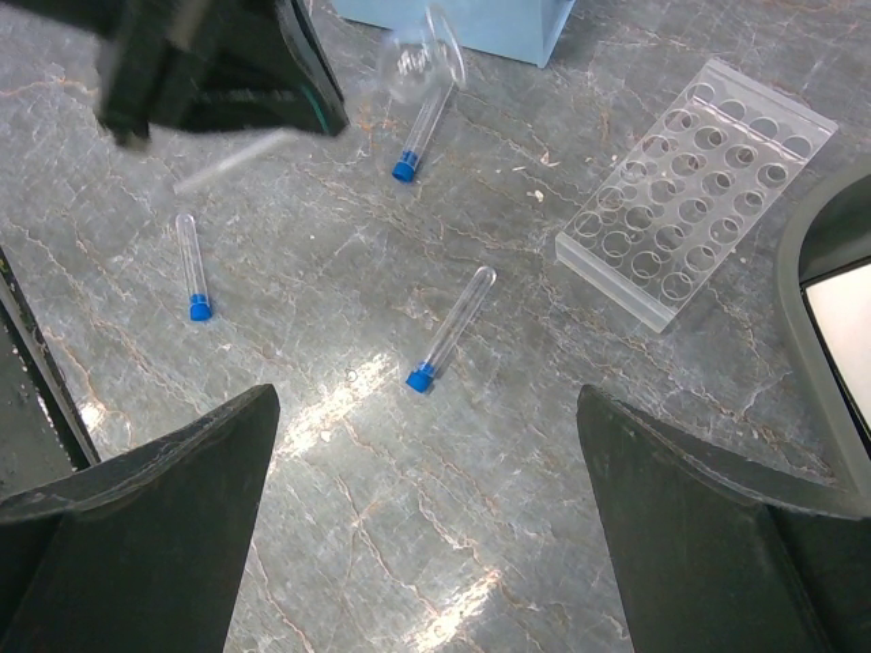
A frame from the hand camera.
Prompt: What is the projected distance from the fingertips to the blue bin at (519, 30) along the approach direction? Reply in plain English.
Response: Close to 0.271m.

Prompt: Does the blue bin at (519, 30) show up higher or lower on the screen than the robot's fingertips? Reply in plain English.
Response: In the camera image, the blue bin at (519, 30) appears higher than the robot's fingertips.

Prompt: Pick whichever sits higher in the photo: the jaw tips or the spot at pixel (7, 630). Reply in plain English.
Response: In the photo, the jaw tips appear higher than the spot at pixel (7, 630).

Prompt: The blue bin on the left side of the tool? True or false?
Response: false

